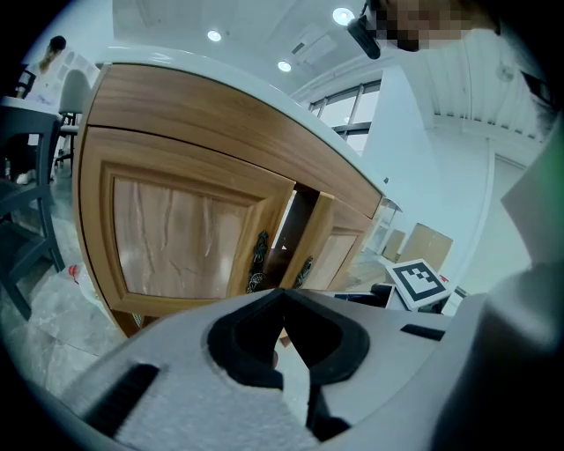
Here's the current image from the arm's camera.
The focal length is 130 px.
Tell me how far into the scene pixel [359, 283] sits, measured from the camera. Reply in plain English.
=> The z-distance from the camera to pixel [359, 283] is 36.6 in.
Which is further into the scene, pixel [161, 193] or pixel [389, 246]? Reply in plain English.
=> Of pixel [161, 193] and pixel [389, 246], the one sitting further away is pixel [389, 246].
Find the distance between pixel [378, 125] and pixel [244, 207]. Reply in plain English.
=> The actual distance between pixel [378, 125] and pixel [244, 207] is close to 138.3 in.
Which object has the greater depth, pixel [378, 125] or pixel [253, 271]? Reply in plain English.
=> Of pixel [378, 125] and pixel [253, 271], the one sitting further away is pixel [378, 125].
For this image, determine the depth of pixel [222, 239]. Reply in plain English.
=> The distance from the camera to pixel [222, 239] is 6.6 in.
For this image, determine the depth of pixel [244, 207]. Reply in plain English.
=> The picture puts pixel [244, 207] at a depth of 6.5 in.
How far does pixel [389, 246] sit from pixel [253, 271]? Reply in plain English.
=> A straight line from pixel [253, 271] to pixel [389, 246] would be 92.9 in long.
